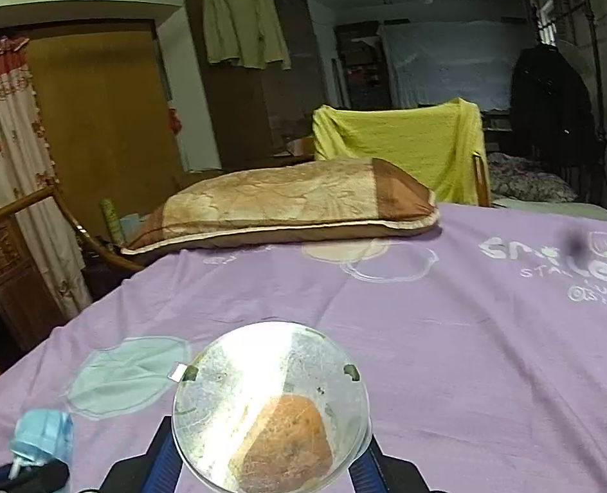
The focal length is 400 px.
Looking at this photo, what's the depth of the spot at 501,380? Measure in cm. Its depth is about 31.5 centimetres.
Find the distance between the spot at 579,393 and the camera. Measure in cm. Looks like 27.4 centimetres.
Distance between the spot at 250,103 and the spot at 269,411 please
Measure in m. 2.487 metres or so.
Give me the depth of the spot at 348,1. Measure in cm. I'd estimate 417.5 centimetres.
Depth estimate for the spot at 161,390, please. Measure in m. I'd say 0.366 metres.
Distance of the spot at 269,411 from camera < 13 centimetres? Yes
